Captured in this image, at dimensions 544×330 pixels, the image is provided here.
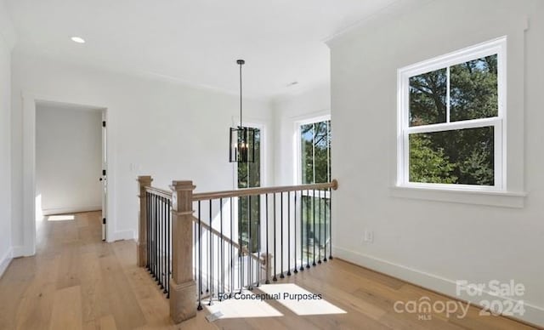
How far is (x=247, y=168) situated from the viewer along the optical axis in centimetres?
564

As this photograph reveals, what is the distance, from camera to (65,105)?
3.69 meters

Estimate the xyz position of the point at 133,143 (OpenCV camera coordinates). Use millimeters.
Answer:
(-2168, -340, 4117)

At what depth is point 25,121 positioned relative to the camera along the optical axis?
3.31 metres

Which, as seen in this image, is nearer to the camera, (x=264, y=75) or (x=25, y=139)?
(x=25, y=139)

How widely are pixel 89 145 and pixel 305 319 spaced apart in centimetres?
675

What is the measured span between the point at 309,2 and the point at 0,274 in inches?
161

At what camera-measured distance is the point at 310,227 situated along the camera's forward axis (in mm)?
5055

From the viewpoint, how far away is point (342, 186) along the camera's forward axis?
3.07m

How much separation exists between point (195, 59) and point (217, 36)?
76 cm

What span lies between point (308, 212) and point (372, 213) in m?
2.17

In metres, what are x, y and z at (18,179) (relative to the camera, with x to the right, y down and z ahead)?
(-3.17, 0.18, 3.28)

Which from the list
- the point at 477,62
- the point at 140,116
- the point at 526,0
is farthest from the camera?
the point at 140,116

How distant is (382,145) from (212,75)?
2912mm

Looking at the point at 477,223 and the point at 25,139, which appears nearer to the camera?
the point at 477,223

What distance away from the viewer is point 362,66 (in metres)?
2.87

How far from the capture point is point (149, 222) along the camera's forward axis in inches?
112

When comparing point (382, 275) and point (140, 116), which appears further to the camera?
point (140, 116)

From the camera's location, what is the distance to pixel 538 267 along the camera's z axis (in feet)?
5.99

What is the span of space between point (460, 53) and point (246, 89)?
3.62m

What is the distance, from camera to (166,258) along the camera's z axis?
2.43 m

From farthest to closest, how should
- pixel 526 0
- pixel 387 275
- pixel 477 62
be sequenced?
pixel 387 275
pixel 477 62
pixel 526 0

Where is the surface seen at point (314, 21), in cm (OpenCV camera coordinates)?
(44, -150, 274)
